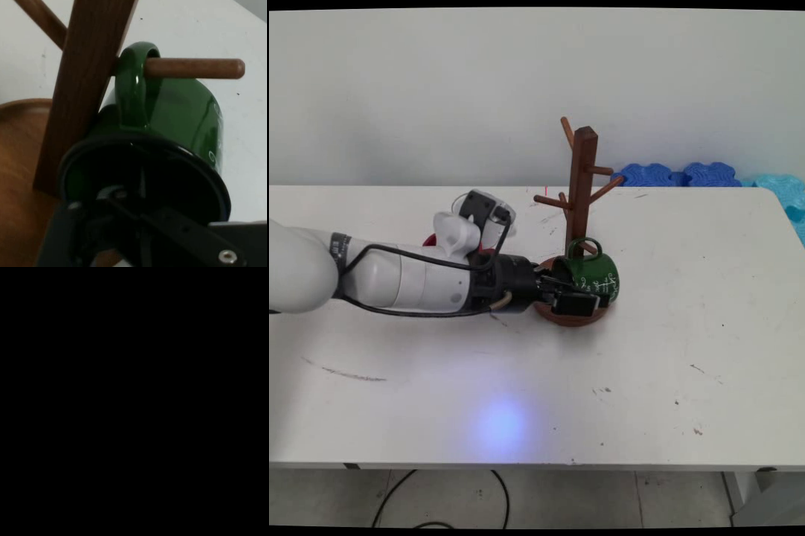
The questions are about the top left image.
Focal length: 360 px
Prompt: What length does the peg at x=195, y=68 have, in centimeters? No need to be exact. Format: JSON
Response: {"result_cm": 4}

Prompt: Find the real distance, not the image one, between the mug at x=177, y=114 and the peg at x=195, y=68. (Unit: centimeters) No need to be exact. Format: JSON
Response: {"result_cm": 3}

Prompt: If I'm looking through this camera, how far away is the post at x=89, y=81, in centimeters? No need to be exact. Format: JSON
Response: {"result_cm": 17}

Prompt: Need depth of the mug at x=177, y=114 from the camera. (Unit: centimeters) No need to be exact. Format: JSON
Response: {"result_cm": 18}

